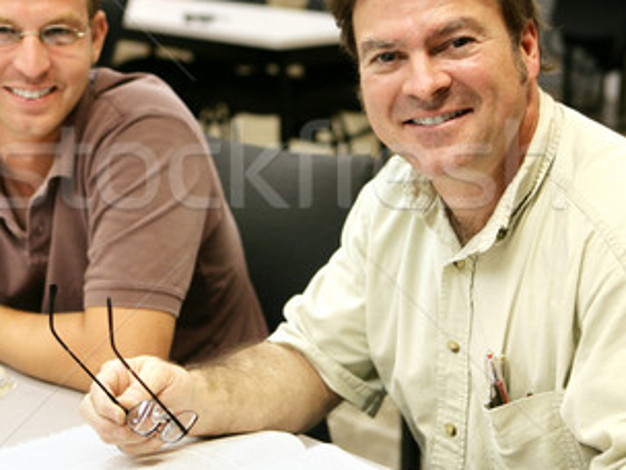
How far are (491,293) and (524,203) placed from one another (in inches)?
4.3

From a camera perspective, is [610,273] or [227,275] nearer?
[610,273]

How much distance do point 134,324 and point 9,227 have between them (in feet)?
0.98

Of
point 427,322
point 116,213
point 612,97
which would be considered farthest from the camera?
point 612,97

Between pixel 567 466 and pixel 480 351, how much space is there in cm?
16

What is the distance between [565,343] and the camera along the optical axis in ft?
4.06

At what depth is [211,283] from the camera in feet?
5.87

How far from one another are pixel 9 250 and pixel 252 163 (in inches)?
16.5

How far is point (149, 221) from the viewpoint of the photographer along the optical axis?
5.39ft

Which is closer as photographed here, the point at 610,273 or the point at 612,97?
the point at 610,273

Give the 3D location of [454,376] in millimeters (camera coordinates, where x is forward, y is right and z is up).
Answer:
(1360, 161, -161)

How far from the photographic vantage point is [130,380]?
4.31 feet

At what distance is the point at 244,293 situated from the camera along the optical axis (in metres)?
1.83

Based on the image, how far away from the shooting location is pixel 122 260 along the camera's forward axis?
162 centimetres

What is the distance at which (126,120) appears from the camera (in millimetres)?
1739

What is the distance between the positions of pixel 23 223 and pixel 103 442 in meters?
0.53

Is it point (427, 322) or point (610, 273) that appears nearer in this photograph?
point (610, 273)

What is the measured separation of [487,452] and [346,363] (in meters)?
0.24

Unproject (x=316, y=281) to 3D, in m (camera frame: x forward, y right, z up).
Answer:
(1.57, 0.00, -0.06)

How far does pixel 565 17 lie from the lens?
596 centimetres

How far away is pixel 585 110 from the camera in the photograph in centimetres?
688

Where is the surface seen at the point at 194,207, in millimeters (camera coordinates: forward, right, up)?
(1685, -171, 40)

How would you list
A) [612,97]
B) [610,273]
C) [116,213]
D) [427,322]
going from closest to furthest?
[610,273], [427,322], [116,213], [612,97]
